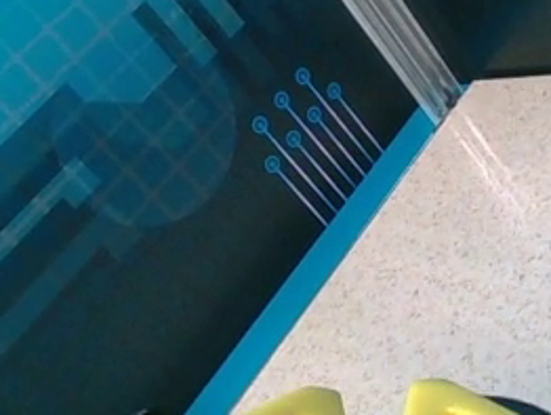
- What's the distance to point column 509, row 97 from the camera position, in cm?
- 83.2 centimetres
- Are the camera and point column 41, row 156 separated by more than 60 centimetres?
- Yes
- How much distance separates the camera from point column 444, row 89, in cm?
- 94.3 centimetres
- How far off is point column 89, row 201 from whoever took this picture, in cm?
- 76.7 centimetres
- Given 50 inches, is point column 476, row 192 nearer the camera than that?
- Yes
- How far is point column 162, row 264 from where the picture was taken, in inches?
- 31.9 inches
